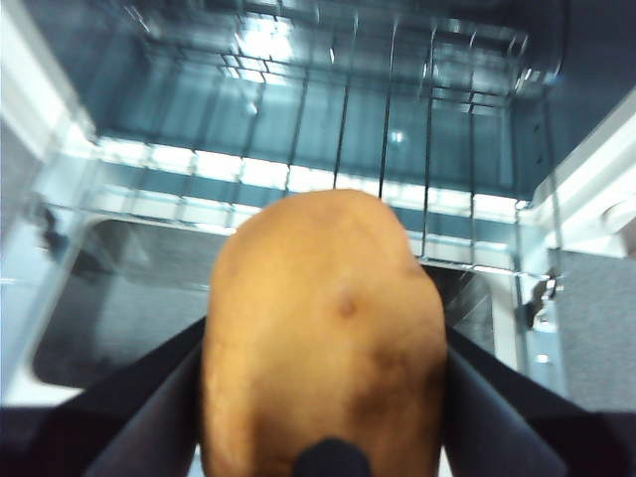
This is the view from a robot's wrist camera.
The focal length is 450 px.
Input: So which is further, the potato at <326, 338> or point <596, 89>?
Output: Point <596, 89> is the farther one.
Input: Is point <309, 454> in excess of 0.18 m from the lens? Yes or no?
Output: No
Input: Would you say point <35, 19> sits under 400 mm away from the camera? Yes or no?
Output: Yes
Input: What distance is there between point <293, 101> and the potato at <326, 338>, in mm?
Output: approx 253 mm
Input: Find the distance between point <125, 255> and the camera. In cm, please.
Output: That's 28.2 cm.
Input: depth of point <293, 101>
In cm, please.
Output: 30.7 cm or so.
